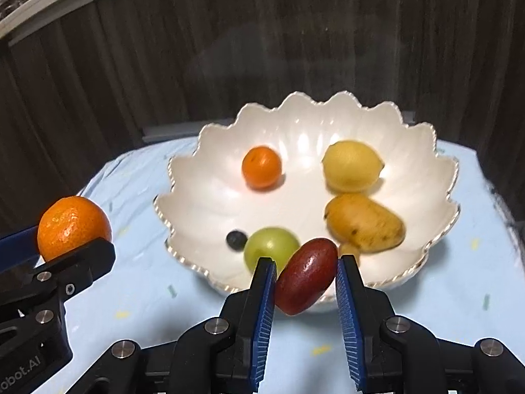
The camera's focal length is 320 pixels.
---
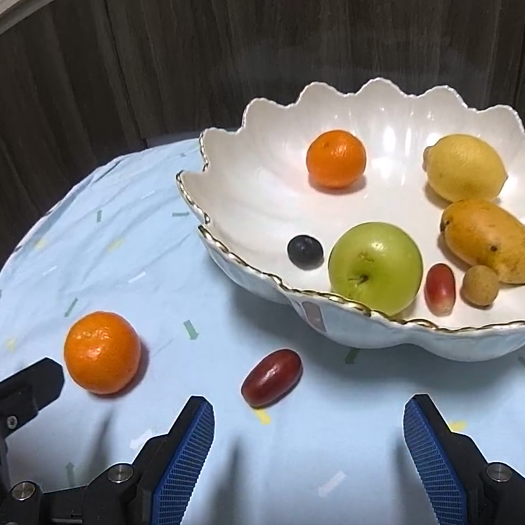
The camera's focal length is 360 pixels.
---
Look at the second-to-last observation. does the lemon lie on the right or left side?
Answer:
right
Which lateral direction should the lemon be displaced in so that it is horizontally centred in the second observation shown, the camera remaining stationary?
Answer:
left
